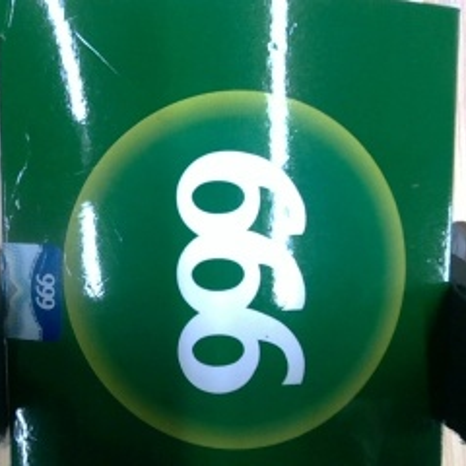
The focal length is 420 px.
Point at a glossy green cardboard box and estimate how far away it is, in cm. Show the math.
Position in the image: (228, 131)
Edge pixels: (4, 232), (447, 232)
Size in pixels = 447 - 4 = 443 px
Physical size ~ 7.7 cm
Distance = focal length * physical size / size in pixels = 420 * 7.7 / 443 = 7.3 cm
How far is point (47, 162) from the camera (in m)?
0.070
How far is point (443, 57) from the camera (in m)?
0.071
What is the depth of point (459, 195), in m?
0.346
